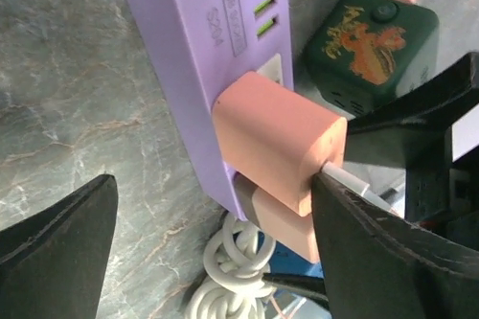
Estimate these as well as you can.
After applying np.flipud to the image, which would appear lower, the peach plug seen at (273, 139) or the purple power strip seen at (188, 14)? The purple power strip.
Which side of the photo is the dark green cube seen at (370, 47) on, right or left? Right.
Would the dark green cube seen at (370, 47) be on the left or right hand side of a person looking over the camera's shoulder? Right.
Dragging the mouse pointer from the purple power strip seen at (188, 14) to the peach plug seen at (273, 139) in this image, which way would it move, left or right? Right.
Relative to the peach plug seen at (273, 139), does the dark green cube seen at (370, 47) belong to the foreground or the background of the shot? The background.
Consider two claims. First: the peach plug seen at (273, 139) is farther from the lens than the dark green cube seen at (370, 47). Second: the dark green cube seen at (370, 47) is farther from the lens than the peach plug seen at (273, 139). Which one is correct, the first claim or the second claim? The second claim.
